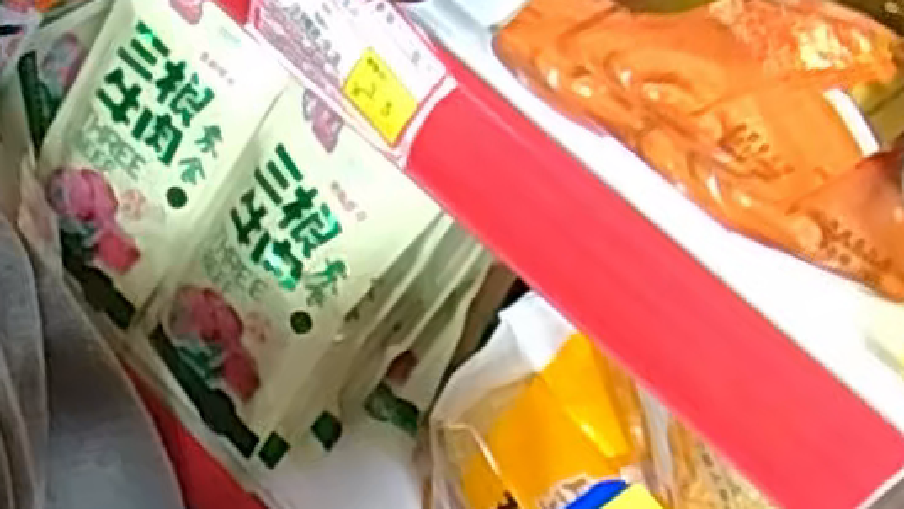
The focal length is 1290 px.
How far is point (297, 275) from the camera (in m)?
0.660
